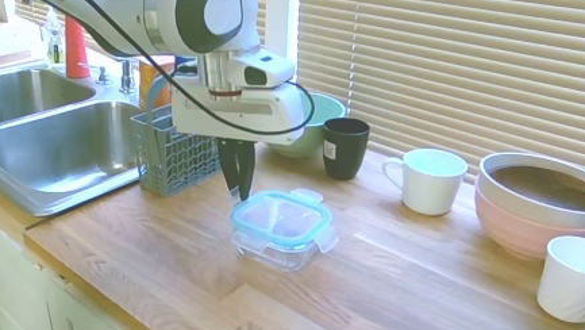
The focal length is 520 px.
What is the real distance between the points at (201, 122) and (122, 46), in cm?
16.5
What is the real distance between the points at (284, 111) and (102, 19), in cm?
24.4
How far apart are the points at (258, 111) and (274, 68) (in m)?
0.06
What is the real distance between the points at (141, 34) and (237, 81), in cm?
13.5
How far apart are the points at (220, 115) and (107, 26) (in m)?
0.19
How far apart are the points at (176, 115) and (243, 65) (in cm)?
15.8
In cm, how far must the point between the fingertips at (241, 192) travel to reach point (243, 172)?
4.4
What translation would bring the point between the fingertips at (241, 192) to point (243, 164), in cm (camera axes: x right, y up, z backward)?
0.4, 4.0, 3.8
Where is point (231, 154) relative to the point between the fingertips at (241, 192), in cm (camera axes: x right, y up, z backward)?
-1.4, 5.4, 3.3
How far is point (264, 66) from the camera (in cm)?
65.3
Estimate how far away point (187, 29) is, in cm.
56.4
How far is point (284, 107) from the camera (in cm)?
66.1
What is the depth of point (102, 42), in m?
0.64
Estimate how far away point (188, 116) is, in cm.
76.0
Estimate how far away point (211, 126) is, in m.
0.74
